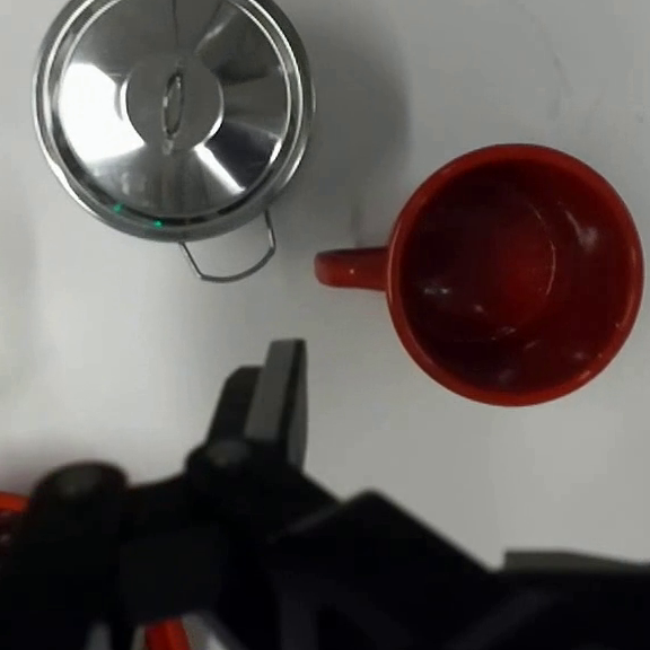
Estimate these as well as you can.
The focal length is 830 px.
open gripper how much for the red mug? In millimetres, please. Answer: Approximately 90 millimeters
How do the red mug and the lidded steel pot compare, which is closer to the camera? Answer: The lidded steel pot
